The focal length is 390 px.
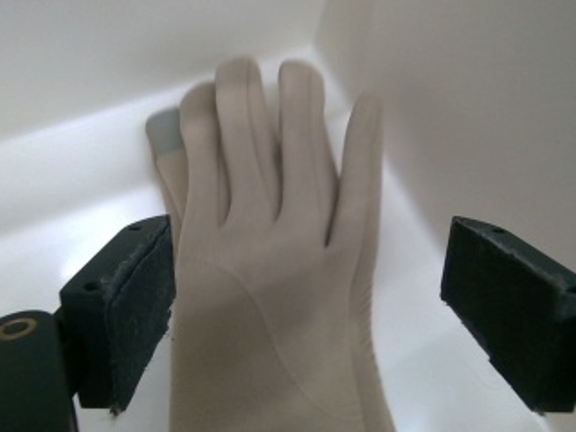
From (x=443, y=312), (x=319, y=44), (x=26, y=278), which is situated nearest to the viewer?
(x=26, y=278)

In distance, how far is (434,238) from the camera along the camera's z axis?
0.697ft

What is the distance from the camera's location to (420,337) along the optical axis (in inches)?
7.71

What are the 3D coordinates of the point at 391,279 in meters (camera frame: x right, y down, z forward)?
(0.053, 0.033, 0.204)

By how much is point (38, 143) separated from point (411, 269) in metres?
0.208

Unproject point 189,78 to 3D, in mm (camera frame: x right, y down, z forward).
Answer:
(-57, -80, 225)

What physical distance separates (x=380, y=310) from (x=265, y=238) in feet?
0.228

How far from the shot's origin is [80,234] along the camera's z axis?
190 mm

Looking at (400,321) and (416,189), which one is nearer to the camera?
(400,321)

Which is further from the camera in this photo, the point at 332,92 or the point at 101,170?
the point at 332,92

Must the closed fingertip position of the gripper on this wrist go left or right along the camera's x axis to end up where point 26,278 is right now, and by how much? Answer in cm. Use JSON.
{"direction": "left", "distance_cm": 13.0}

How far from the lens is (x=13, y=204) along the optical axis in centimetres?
19.0

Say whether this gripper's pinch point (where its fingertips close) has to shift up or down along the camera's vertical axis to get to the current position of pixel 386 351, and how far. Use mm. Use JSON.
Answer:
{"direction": "down", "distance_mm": 58}

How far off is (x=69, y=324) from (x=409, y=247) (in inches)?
7.08

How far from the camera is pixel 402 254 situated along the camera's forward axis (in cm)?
21.0

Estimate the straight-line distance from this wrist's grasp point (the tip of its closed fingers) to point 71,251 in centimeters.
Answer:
13.4

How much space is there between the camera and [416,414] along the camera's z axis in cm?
18.3

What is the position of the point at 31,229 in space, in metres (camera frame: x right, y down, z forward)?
(-0.127, 0.007, 0.188)

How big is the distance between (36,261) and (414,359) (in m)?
0.189

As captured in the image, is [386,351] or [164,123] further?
[164,123]

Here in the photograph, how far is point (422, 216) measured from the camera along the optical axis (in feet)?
0.709

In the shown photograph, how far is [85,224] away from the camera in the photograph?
0.192m

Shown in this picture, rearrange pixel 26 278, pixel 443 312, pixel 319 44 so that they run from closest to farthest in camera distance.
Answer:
pixel 26 278, pixel 443 312, pixel 319 44

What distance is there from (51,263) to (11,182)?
4.9 centimetres

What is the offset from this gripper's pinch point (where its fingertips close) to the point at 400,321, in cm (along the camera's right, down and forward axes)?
(5.0, 4.5, 8.3)

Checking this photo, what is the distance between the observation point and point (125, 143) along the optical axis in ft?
0.685

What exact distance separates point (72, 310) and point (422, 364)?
0.569 feet
